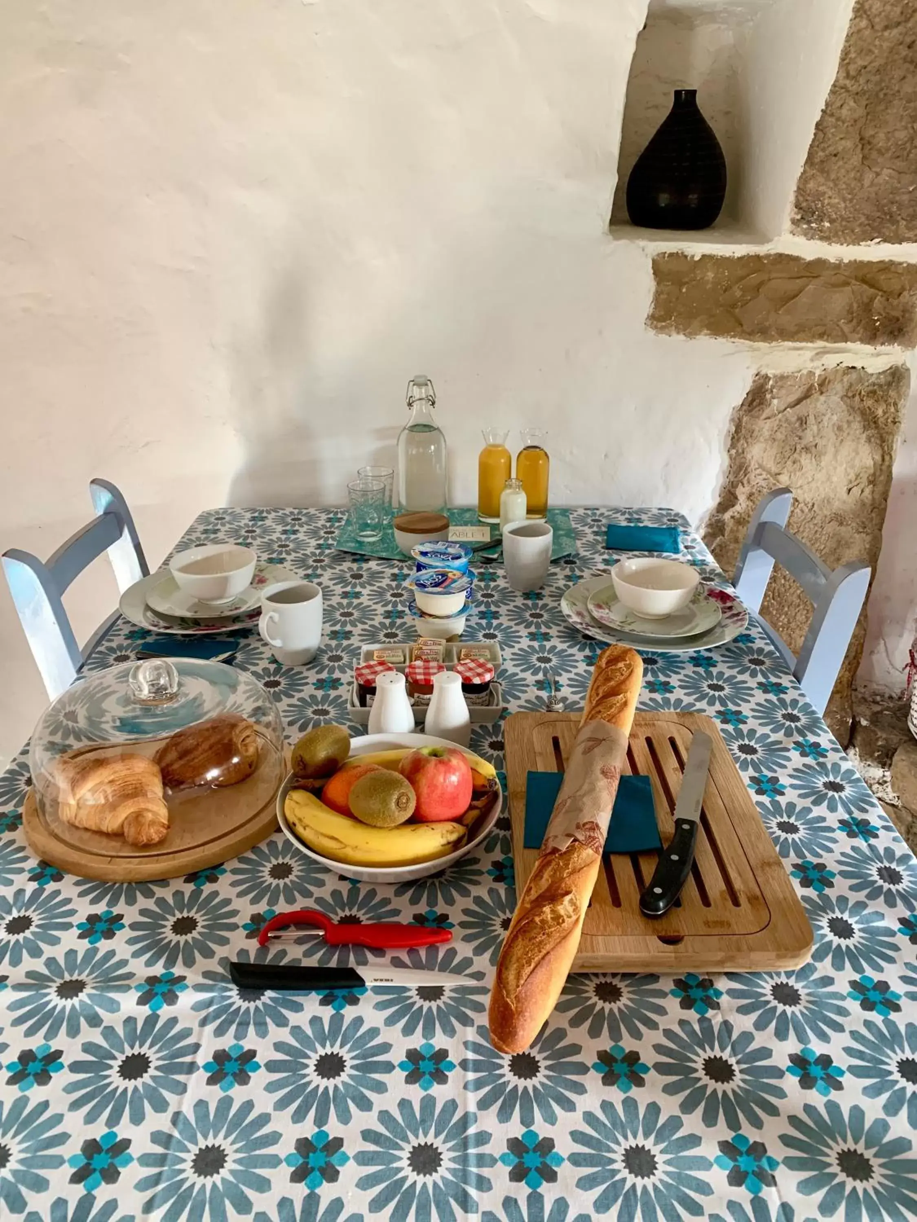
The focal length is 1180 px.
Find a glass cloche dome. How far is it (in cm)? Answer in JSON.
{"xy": [154, 755], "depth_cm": 127.1}
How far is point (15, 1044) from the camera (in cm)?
101.3
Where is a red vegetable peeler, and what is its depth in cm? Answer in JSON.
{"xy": [356, 931], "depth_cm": 109.5}
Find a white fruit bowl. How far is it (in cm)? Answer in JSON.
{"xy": [397, 869], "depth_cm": 113.1}
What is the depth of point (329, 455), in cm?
237.4
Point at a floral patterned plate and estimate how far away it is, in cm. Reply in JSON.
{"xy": [638, 642], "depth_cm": 165.1}
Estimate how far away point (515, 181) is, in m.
2.149
